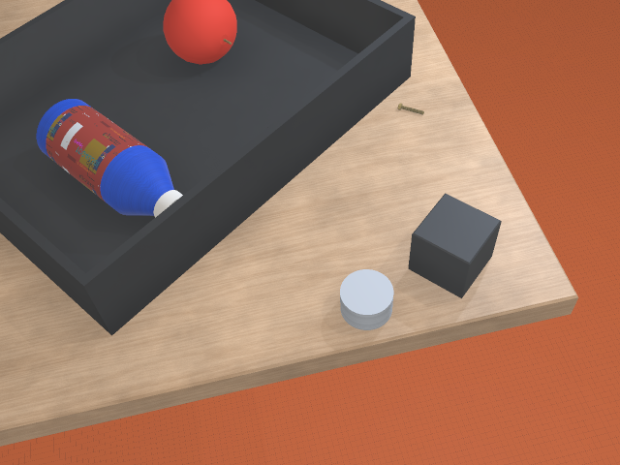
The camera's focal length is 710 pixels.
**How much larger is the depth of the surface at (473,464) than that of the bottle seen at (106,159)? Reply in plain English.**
83 cm.

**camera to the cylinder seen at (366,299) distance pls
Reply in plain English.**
About 56 cm from the camera.

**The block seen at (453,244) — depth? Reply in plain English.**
55 cm.

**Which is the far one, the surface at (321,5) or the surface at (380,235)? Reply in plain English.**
The more distant is the surface at (321,5).

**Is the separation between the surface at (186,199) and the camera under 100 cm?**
yes

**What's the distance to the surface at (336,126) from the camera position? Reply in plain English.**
Roughly 68 cm from the viewpoint.

